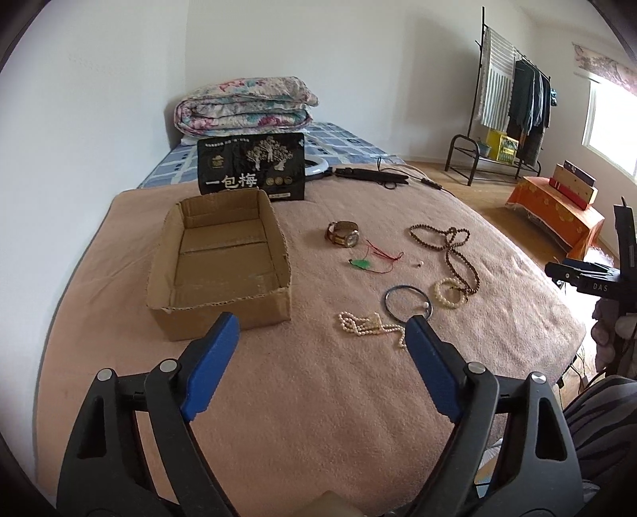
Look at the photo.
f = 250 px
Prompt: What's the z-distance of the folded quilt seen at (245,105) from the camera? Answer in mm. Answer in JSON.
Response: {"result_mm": 1039}

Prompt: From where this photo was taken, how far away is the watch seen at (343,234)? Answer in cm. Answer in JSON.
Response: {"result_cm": 44.2}

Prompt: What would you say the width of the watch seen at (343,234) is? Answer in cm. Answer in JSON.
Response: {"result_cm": 5.8}

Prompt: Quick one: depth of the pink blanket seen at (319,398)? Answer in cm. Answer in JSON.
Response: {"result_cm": 21.7}

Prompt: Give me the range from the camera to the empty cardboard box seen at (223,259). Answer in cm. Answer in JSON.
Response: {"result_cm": 36.5}

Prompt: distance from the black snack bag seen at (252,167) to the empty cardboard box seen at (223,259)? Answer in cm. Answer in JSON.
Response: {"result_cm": 23.1}

